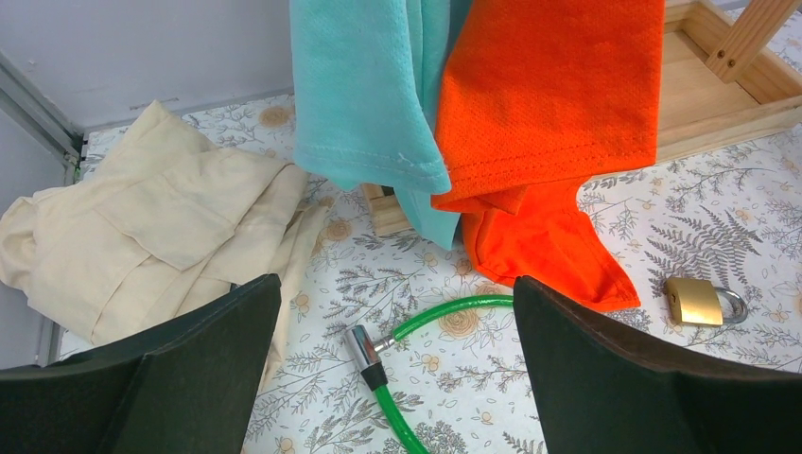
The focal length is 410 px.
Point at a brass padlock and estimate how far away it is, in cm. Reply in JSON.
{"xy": [694, 306], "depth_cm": 39.0}
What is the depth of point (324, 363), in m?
0.379
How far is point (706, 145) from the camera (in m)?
0.497
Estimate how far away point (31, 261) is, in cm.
37.7
